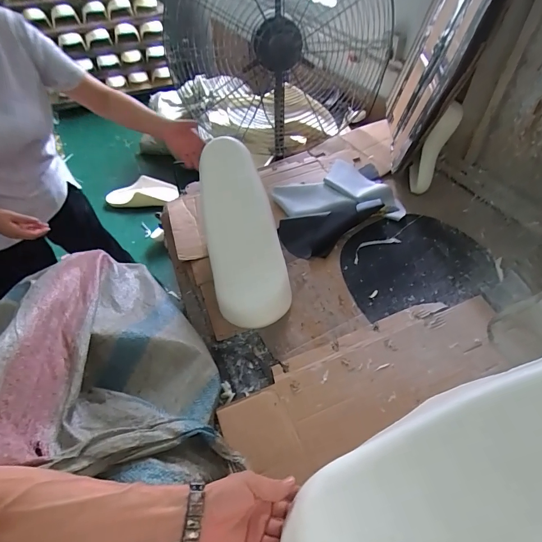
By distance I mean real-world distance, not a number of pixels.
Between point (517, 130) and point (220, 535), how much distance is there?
1025 millimetres

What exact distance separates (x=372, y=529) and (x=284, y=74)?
3.853 feet

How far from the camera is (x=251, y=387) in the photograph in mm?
698

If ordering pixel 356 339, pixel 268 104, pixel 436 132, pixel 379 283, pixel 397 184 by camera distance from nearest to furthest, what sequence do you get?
pixel 356 339 < pixel 379 283 < pixel 436 132 < pixel 397 184 < pixel 268 104

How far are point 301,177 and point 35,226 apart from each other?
2.373ft

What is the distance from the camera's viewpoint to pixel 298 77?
1144 millimetres

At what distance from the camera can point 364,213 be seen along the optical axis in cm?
91.6

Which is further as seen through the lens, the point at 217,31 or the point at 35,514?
the point at 217,31

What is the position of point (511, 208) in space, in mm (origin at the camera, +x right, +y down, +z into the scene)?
(619, -161, 918)

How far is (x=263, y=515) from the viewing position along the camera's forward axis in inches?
17.39

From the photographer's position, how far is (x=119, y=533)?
1.194ft

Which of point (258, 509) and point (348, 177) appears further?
point (348, 177)

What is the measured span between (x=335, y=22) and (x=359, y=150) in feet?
1.216

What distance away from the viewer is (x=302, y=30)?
1045mm

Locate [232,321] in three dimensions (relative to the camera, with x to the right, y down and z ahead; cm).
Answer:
(-8.4, 10.8, 76.9)

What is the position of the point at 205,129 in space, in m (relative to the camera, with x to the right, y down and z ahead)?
(-0.356, -0.761, 1.924)

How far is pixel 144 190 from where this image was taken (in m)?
2.309

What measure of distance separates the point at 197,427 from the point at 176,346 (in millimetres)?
203

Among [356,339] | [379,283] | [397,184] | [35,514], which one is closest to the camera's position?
[35,514]

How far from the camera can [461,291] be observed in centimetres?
79.6

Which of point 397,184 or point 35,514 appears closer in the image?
point 35,514

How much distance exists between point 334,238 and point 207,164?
0.380 meters

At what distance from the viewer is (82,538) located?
34.7cm
